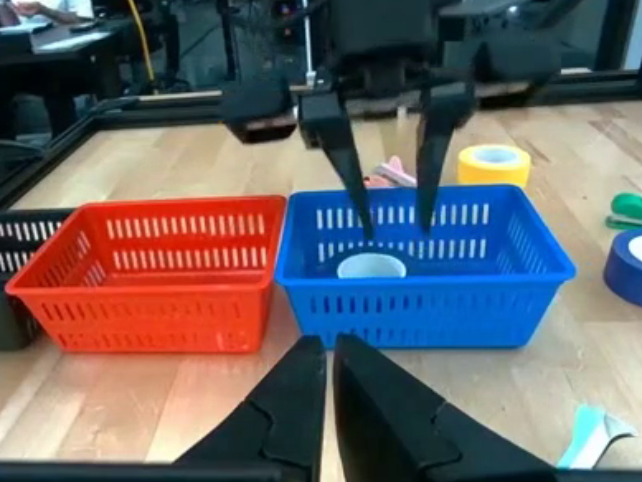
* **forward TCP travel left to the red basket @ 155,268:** 0.283 meters.
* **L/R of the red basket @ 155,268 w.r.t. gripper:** Left.
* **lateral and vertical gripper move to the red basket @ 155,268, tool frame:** 0.102 meters to the left and 0.085 meters down.
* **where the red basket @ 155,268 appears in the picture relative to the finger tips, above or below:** Above.
